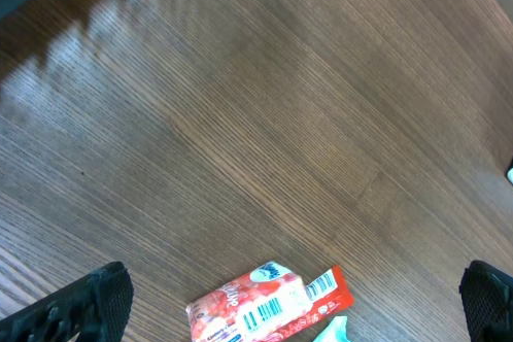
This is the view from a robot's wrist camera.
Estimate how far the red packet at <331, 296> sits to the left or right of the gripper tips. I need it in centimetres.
Right by 2.7 cm
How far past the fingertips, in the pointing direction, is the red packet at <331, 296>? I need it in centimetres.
12.5 cm
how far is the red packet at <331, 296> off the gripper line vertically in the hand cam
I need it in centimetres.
Down by 14.5 cm
